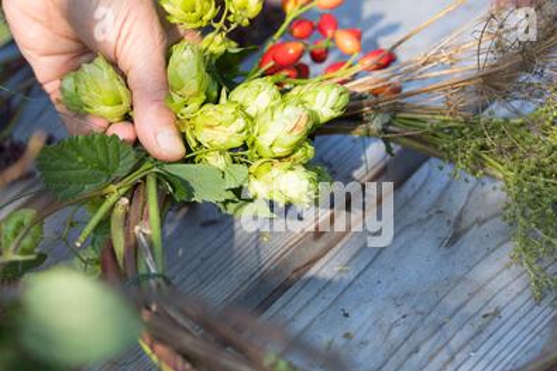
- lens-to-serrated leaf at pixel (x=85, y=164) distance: 61 cm
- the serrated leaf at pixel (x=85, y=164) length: 4 cm
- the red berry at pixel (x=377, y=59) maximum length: 2 cm
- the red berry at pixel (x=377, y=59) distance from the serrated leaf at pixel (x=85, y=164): 16 cm
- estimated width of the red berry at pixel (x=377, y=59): 1 cm
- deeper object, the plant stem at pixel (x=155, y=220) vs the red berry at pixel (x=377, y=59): The red berry
